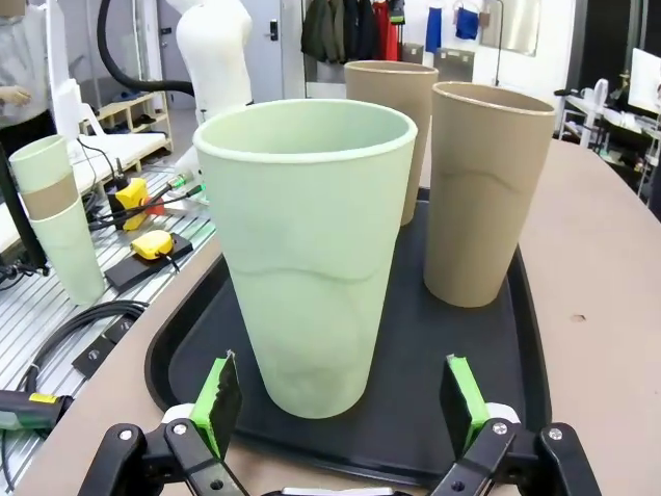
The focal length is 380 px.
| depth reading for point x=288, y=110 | 18 cm |
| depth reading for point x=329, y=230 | 12 cm |
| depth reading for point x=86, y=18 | 222 cm |
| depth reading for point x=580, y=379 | 22 cm |
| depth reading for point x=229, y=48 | 55 cm |
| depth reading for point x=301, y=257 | 13 cm |
